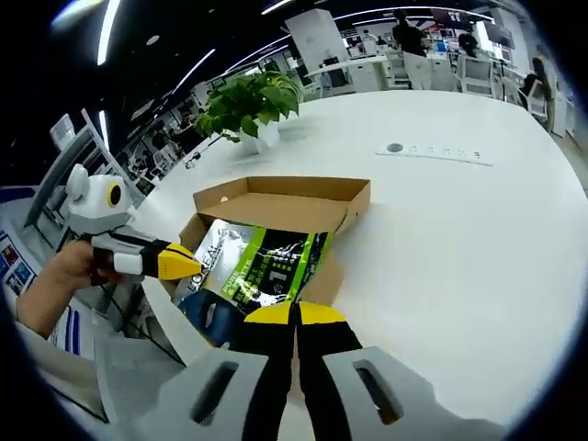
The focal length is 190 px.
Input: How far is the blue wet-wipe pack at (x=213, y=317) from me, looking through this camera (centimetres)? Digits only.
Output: 14.9
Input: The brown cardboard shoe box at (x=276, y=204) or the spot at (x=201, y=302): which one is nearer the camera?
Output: spot at (x=201, y=302)
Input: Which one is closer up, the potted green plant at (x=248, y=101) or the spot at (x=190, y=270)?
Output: spot at (x=190, y=270)
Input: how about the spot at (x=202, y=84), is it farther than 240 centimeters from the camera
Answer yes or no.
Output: Yes
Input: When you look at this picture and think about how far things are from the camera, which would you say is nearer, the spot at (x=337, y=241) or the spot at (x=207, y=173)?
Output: spot at (x=337, y=241)
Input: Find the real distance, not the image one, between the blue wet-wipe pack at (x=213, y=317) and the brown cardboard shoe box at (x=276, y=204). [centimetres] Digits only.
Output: 23.1
